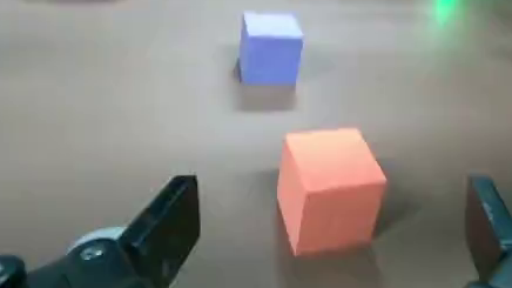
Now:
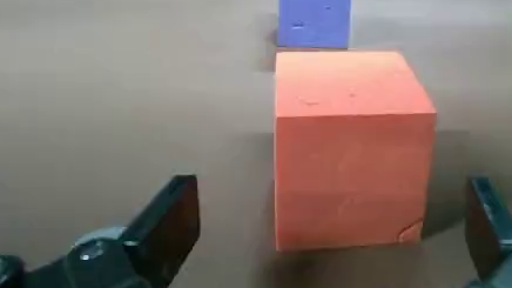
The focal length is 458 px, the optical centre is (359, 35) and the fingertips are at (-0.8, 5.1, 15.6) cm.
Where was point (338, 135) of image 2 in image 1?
[336, 198]
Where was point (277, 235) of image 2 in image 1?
[295, 248]
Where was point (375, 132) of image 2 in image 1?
[354, 194]
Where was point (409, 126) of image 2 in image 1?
[372, 189]
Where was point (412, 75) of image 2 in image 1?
[369, 150]
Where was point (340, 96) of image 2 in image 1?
[334, 173]
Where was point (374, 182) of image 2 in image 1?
[350, 218]
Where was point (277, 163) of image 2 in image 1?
[303, 216]
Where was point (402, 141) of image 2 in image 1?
[367, 197]
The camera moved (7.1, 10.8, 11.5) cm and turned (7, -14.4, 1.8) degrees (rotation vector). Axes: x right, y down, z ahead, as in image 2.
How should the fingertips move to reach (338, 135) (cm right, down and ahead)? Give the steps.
Same point in image 1: (336, 198)
Lens distortion: small
Corrected for the turn = (336, 198) rotated by (-7, 14.4, -1.8) degrees = (461, 268)
Parallax in y = 268 - 135 = 133 px
Pixels from centre = 268 - 35 = 233 px
Depth = (focal length * move down - pixels from centre * move ahead) / parallax = (458 * 10.8 - 233 * 11.5) / 133 = (4946.4 - 2679.5) / 133 = 2266.9 / 133 = 17.0 cm
Right of the camera = (x - centre x) * depth / focal length = (338 - 359) * 17.0 / 458 = -0.8 cm
Down from the camera = (y - centre y) * depth / focal length = (135 - 35) * 17.0 / 458 = 3.7 cm
Offset = (right, down, depth) - fingertips = (-0.8, 3.7, 17.0) - (-0.8, 5.1, 15.6) = (0.0, -1.4, 1.4) cm
Would closing now pinch that exact spot? no
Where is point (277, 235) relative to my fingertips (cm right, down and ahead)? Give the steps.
Same point in image 1: (295, 248)
Lens distortion: small
Corrected for the turn = (295, 248) rotated by (-7, 14.4, -1.8) degrees = (419, 320)
Parallax in x = 419 - 277 = 142 px
Pixels from centre = 419 - 359 = 60 px
Depth = (focal length * move right - pixels from centre * move ahead) / parallax = (458 * 7.1 - 60 * 11.5) / 142 = (3251.8 - 690) / 142 = 2561.8 / 142 = 18.0 cm
Right of the camera = (x - centre x) * depth / focal length = (277 - 359) * 18.0 / 458 = -3.2 cm
Down from the camera = (y - centre y) * depth / focal length = (235 - 35) * 18.0 / 458 = 7.9 cm
Offset = (right, down, depth) - fingertips = (-3.2, 7.9, 18.0) - (-0.8, 5.1, 15.6) = (-2.4, 2.8, 2.4) cm
Would closing now pinch that exact spot? no
